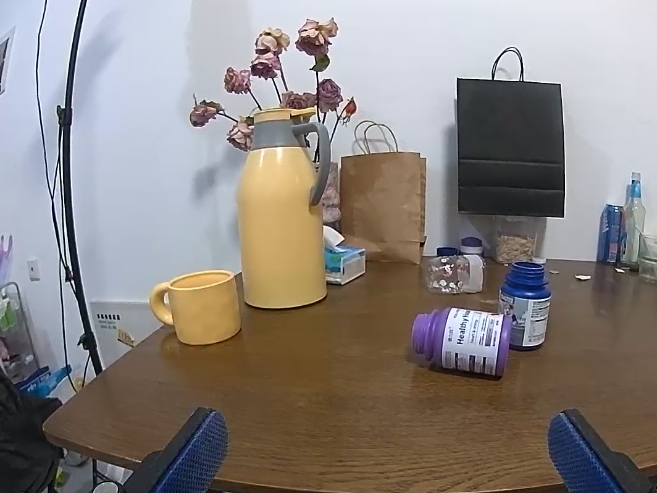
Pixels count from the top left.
[request] If the box drawn around the cup is expanded until it covers the blue bottle at pixel x=524, y=293 too, which vertical edge of the box stays where it was, the right or left one?
a: right
b: left
[reply] b: left
[request] Starting at the blue bottle at pixel x=524, y=293 and applying the offset to the cup twice, on which side of the cup do you land, right or left?
a: left
b: right
[reply] a: left
